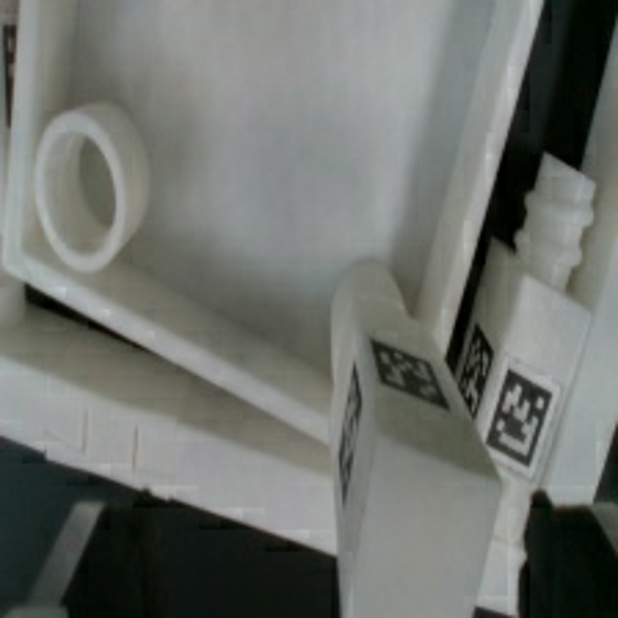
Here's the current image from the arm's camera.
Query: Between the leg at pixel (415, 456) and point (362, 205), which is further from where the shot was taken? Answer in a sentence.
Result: I think point (362, 205).
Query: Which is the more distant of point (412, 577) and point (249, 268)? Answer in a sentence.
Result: That's point (249, 268).
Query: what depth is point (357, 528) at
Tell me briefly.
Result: Depth: 10.5 cm.
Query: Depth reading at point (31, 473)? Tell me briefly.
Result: About 20.8 cm from the camera.
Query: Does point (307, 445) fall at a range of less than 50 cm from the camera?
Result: Yes
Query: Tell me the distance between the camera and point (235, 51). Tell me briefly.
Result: Approximately 17.3 cm.
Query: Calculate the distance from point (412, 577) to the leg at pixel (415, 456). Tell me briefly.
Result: Roughly 1.8 cm.
